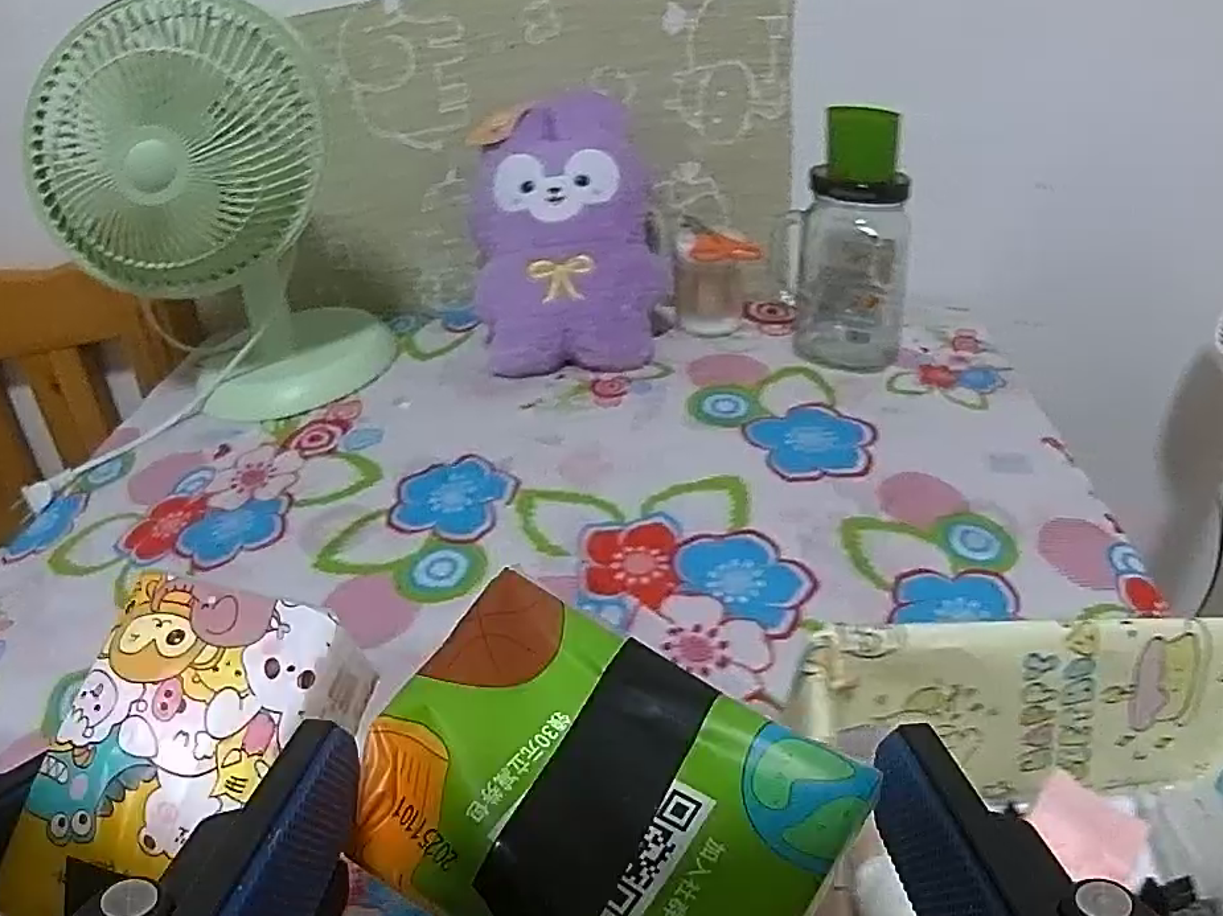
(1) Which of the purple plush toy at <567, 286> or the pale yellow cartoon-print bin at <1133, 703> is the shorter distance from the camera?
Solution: The pale yellow cartoon-print bin.
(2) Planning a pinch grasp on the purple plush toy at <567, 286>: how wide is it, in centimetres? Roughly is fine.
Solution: 13 cm.
